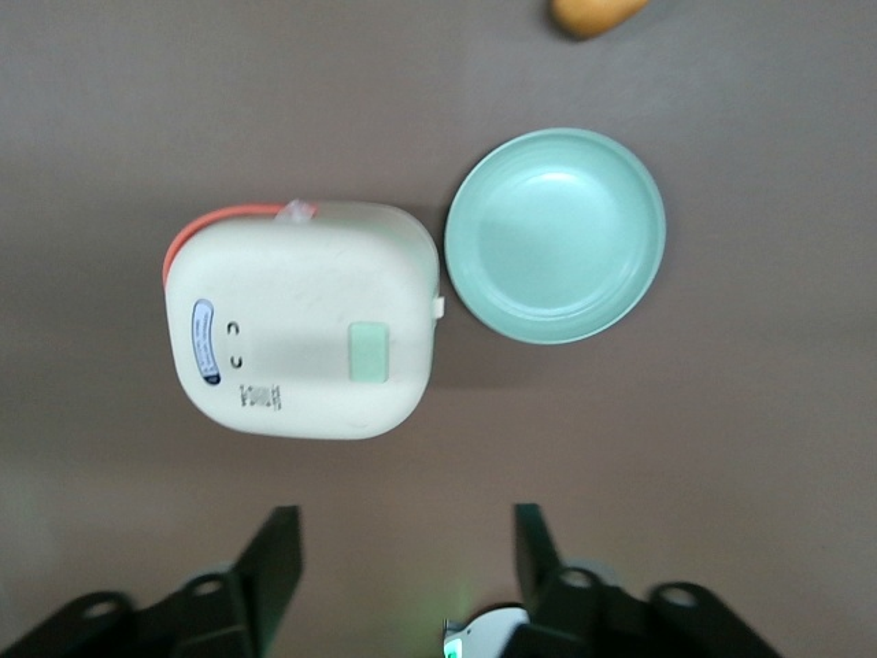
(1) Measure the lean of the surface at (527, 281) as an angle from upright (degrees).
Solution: 88°.
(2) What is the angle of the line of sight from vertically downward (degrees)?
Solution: 20°.
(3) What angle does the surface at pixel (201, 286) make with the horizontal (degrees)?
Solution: 5°.
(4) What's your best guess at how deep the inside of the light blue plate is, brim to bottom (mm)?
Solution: 17 mm.
